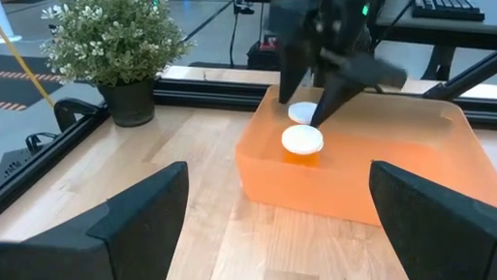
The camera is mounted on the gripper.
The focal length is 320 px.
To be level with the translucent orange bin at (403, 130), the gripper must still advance 310 mm.
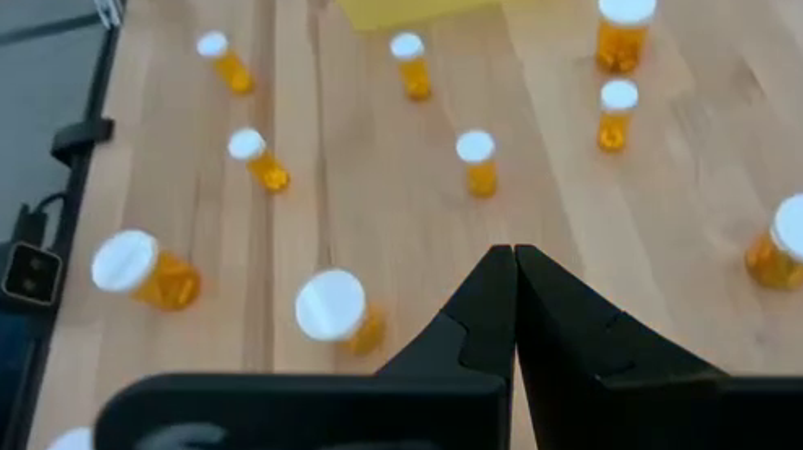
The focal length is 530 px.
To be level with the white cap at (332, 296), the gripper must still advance 185 mm.
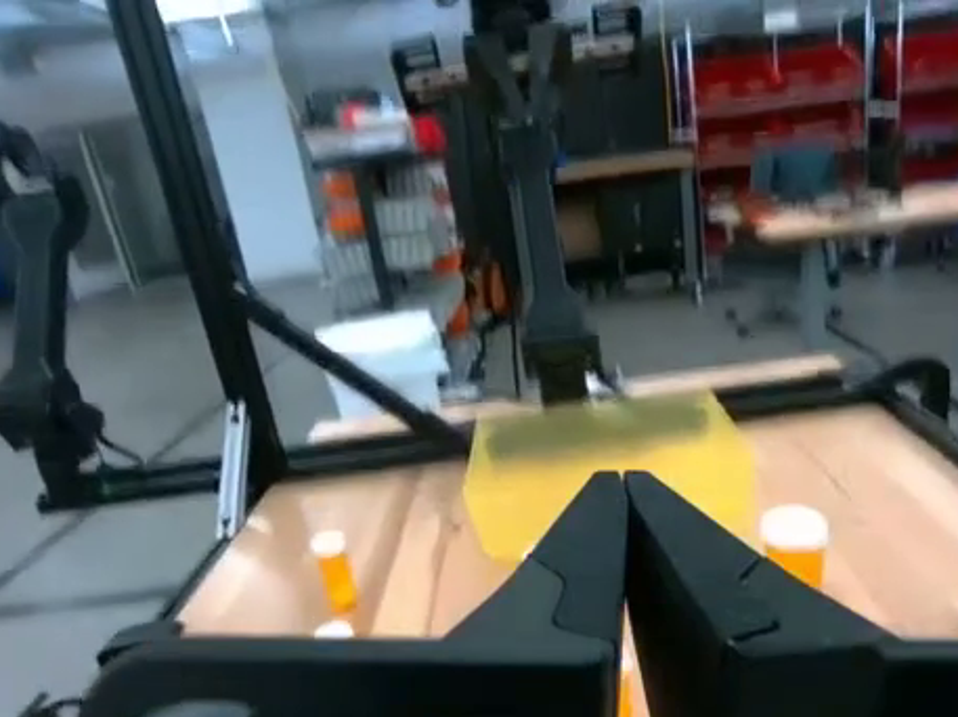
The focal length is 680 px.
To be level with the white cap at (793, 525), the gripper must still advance 309 mm.
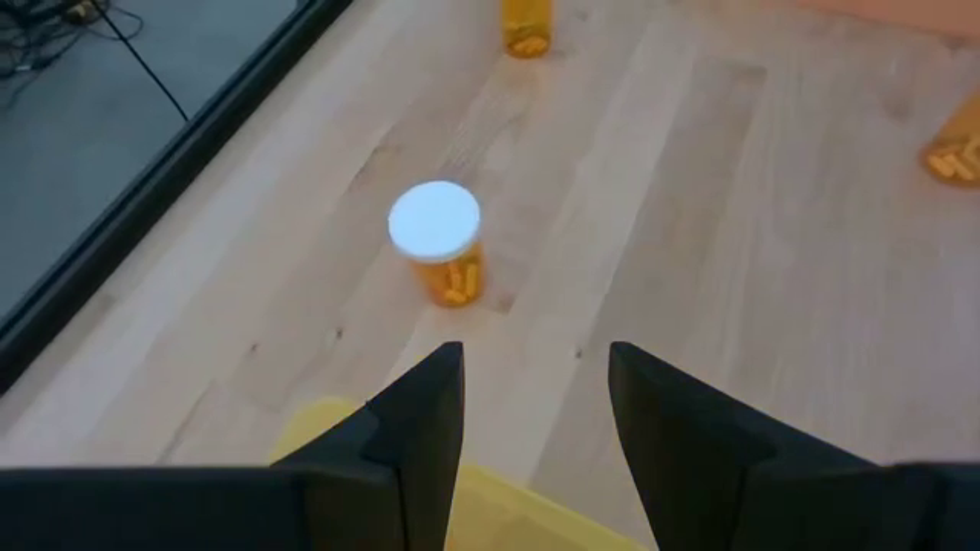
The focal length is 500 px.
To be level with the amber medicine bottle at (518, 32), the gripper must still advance 309 mm.
